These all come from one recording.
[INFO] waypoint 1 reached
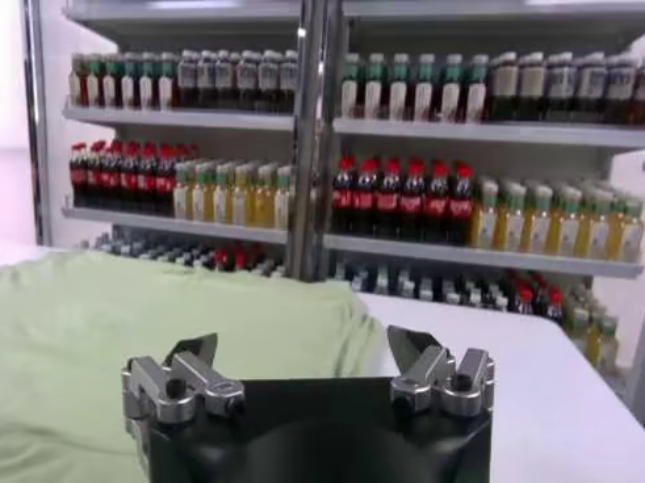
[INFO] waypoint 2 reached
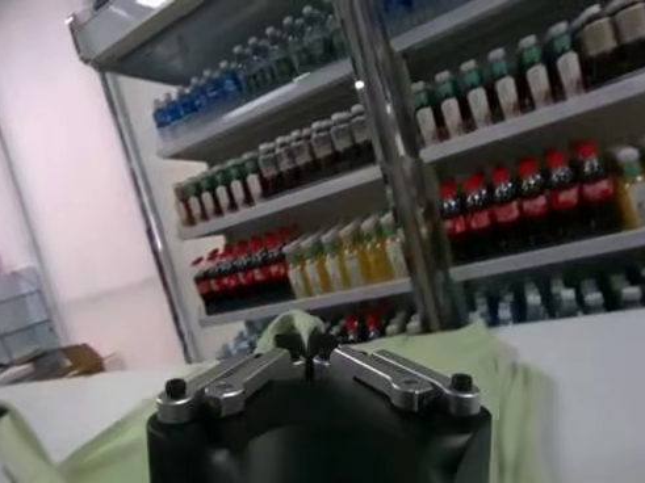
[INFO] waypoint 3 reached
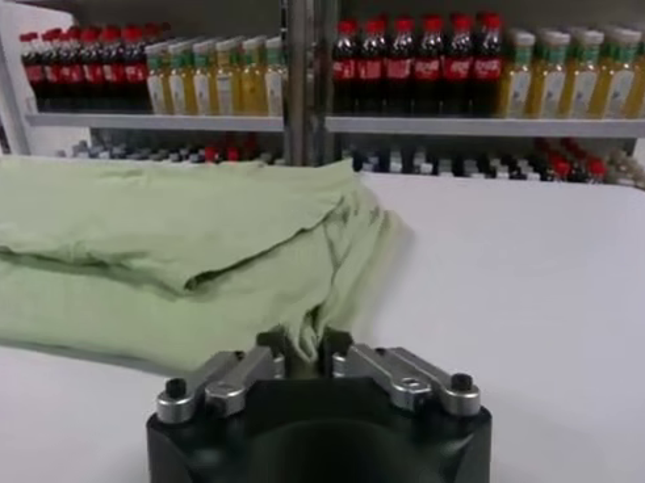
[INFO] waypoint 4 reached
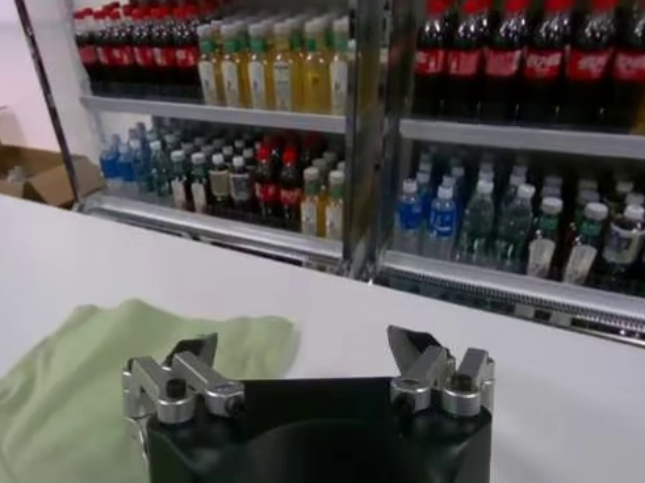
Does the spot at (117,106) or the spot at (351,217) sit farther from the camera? the spot at (117,106)
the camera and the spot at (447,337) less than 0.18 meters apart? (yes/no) no
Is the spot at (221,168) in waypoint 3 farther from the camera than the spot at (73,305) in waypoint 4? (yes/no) yes
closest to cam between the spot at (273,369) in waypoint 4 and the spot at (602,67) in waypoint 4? the spot at (273,369) in waypoint 4
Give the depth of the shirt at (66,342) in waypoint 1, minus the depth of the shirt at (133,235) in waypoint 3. 0.087 meters
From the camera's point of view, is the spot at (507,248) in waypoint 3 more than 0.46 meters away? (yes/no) no
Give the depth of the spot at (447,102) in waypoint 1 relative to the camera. ~1.287 meters
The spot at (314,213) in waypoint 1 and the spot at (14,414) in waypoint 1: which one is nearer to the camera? the spot at (14,414) in waypoint 1
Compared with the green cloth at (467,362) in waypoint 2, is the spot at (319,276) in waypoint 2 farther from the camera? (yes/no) yes
